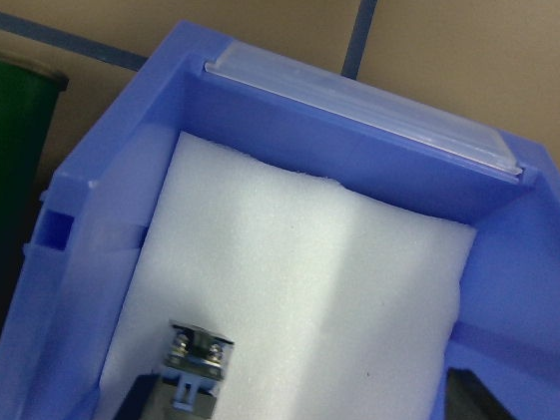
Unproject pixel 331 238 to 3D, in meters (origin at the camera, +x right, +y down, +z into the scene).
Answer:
(0.028, 0.016, 0.249)

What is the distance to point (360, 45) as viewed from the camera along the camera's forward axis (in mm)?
290

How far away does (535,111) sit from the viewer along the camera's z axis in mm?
303

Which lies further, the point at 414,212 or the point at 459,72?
the point at 459,72

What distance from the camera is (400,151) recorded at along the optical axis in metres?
0.224

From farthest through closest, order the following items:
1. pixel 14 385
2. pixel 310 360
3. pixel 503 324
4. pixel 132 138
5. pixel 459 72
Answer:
pixel 459 72 → pixel 310 360 → pixel 503 324 → pixel 132 138 → pixel 14 385

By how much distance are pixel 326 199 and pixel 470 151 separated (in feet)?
0.243

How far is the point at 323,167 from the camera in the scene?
0.246 m

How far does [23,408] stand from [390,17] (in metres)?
0.280

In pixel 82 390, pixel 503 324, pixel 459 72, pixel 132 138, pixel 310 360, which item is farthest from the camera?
pixel 459 72

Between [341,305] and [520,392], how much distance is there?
0.293ft

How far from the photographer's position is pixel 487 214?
0.831 ft

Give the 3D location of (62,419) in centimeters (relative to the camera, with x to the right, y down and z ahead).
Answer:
(-8.6, 8.3, 18.0)

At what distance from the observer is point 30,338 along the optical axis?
125 mm

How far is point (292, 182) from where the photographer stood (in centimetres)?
24.8

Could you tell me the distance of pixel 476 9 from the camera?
301mm

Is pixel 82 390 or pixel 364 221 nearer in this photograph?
pixel 82 390

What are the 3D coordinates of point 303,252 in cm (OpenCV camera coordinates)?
(1.3, 2.3, 24.7)

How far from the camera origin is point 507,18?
0.997 feet

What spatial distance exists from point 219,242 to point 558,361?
158 millimetres

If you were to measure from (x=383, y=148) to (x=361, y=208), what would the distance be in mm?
41

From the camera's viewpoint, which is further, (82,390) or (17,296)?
(82,390)

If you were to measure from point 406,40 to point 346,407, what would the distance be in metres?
0.221
